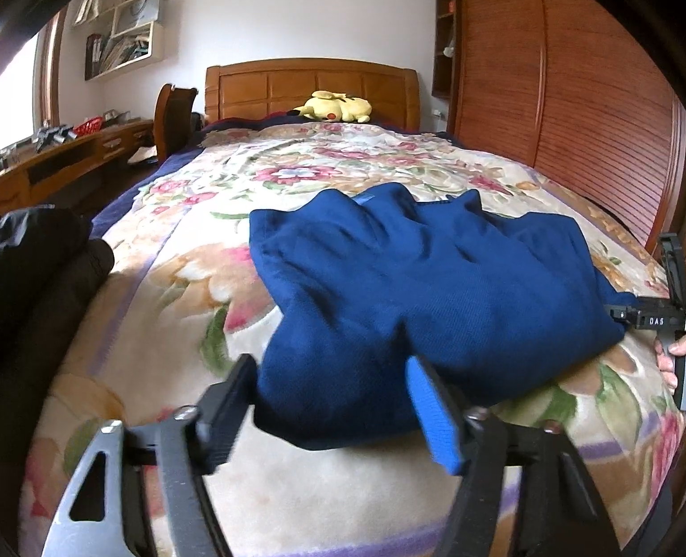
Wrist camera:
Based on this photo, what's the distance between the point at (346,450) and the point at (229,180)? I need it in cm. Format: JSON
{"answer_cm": 56.4}

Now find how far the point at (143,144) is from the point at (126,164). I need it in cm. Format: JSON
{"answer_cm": 23.1}

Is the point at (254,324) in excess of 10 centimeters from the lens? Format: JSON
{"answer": true}

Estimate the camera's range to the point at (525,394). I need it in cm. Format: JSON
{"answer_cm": 14.8}

